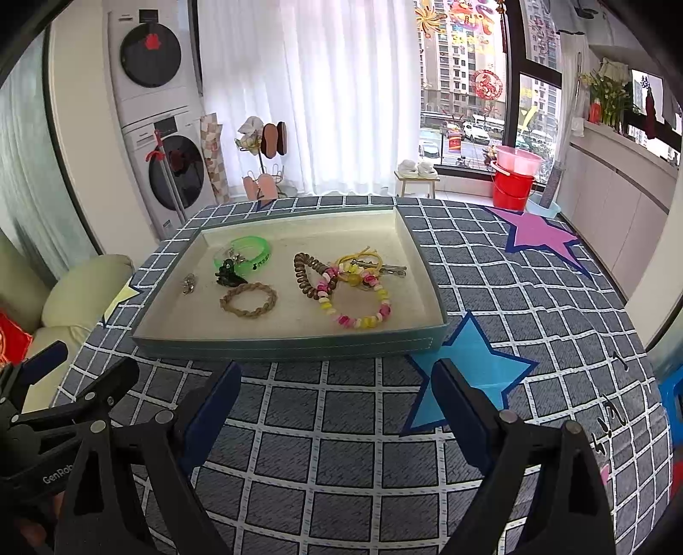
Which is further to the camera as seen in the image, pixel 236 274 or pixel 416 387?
pixel 236 274

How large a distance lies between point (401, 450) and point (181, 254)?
1.095ft

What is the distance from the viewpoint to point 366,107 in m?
1.386

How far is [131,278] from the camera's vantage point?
328mm

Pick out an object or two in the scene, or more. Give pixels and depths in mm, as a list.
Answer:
- checked tablecloth [341, 462]: 148 mm

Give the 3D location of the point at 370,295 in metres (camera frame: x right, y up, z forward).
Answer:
(0.035, -0.004, 0.258)

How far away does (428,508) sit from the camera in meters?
0.115

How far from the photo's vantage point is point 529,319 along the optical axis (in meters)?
0.215

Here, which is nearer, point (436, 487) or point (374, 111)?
point (436, 487)

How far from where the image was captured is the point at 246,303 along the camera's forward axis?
0.264 metres

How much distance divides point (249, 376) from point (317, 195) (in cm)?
188.4

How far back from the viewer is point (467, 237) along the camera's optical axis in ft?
1.076

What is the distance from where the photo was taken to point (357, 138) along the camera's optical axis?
1.555m

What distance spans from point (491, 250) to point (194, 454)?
1.180 feet

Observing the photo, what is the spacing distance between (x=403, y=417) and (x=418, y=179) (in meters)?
1.622

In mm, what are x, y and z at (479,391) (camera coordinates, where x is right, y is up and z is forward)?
(52, -36, 79)

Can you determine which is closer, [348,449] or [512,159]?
[348,449]

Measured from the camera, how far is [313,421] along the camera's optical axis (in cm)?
17.2
